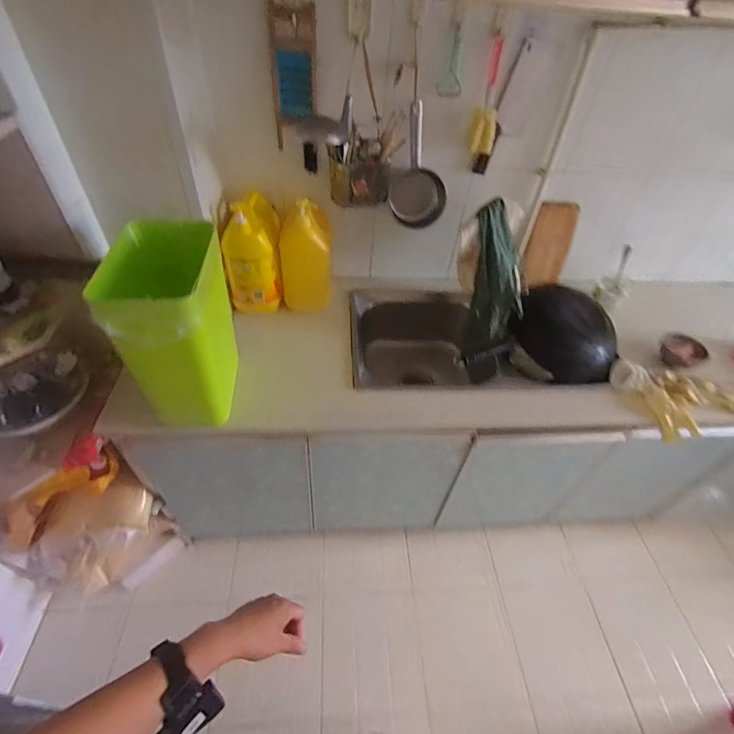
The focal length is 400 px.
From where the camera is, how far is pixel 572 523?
5.029 feet

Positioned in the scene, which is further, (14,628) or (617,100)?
(14,628)

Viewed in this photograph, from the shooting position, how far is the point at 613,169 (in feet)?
3.52

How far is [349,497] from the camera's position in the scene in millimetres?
1246

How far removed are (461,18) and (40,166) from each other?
85.4 cm

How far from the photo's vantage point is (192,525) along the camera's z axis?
4.263 ft

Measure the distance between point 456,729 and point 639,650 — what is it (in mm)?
650

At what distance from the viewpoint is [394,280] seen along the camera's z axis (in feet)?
4.21

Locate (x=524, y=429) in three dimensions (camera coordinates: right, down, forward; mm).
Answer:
(386, 151, 987)

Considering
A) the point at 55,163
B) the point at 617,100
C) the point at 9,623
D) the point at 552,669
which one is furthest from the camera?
the point at 552,669

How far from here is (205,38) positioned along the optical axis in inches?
31.19

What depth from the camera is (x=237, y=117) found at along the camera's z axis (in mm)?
936

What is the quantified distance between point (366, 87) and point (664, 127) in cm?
78.9

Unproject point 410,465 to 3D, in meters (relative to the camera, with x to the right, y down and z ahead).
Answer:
(0.119, 0.266, 1.110)

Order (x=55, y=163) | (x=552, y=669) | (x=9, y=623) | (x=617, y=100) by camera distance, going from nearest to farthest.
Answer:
1. (x=55, y=163)
2. (x=617, y=100)
3. (x=9, y=623)
4. (x=552, y=669)

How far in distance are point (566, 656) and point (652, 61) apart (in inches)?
64.91

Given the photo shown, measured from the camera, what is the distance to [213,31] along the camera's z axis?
78.3 centimetres

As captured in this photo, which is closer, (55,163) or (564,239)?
(55,163)

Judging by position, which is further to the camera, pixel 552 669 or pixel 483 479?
pixel 552 669

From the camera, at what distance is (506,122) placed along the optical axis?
3.104 ft

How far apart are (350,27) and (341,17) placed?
0.078 feet

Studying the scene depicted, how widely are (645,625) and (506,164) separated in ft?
5.05

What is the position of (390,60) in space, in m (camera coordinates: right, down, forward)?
(0.052, -0.667, 0.841)
